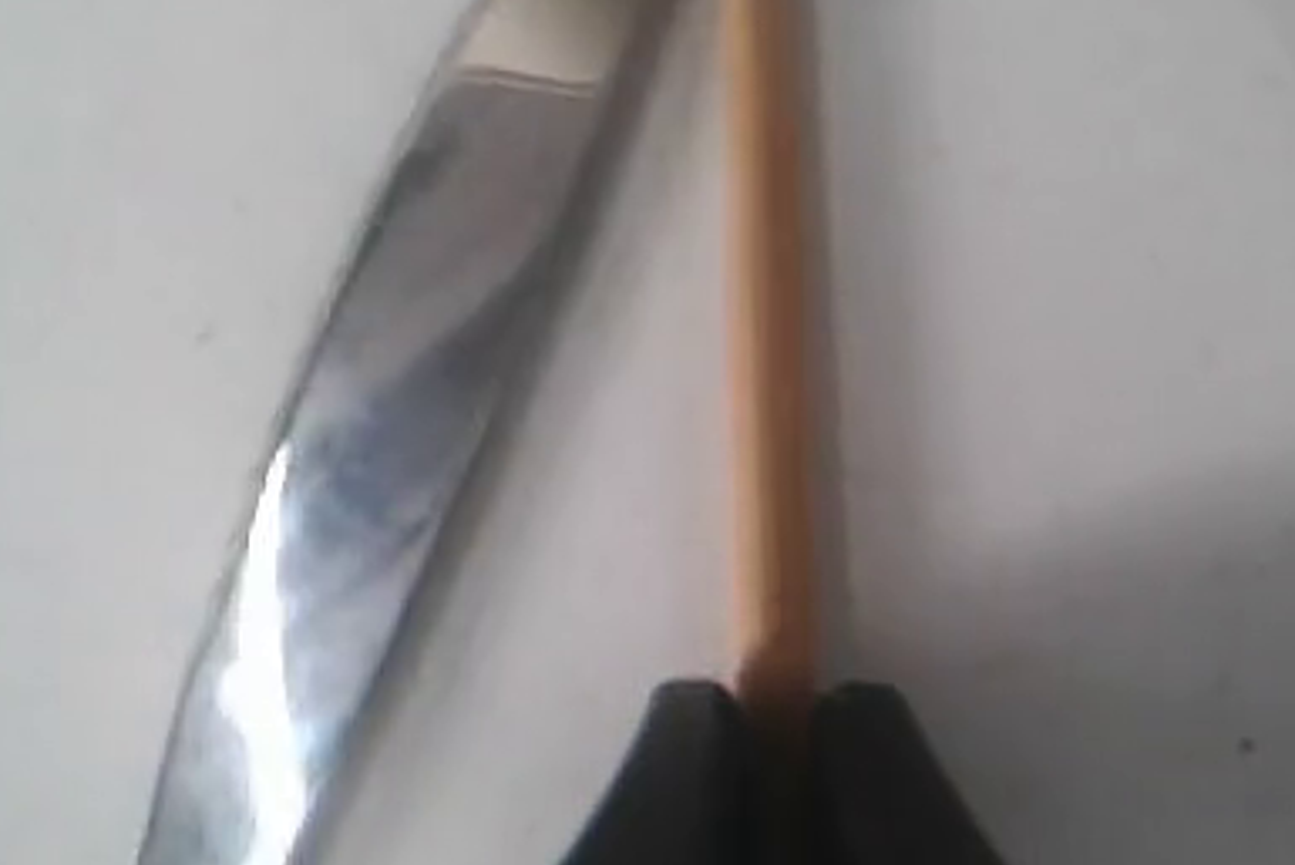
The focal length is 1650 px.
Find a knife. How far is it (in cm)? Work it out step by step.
Location: (442, 297)
Edges: (257, 502), (423, 574)
Size in the image = √((423 - 257)² + (574 - 502)²) = 181 px
True size ≈ 1.5 cm
Depth = focal length × true size / size in the image = 1650 × 1.5 / 181 = 13.7 cm
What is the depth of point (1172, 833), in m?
0.120
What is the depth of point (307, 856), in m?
0.131
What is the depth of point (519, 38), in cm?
12.8
